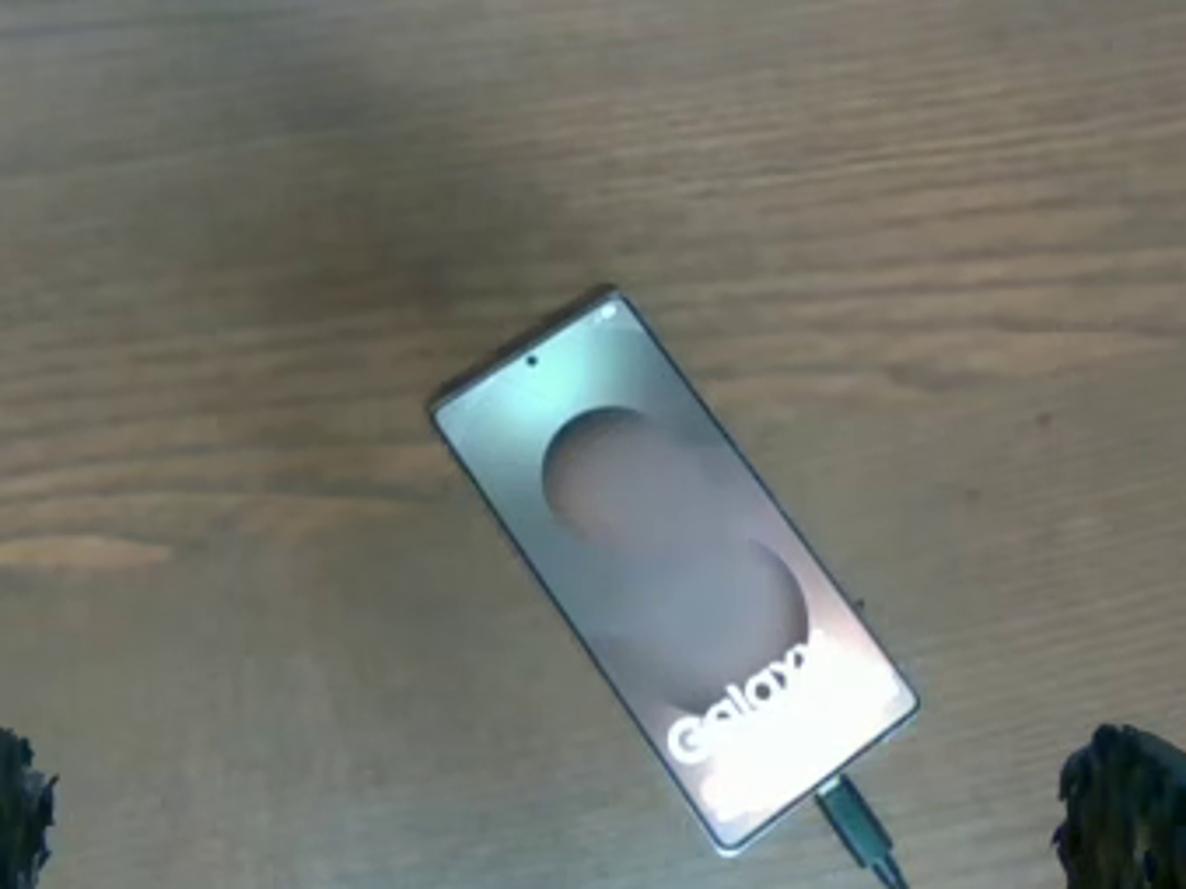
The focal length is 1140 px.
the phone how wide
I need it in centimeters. Approximately 7.4 cm
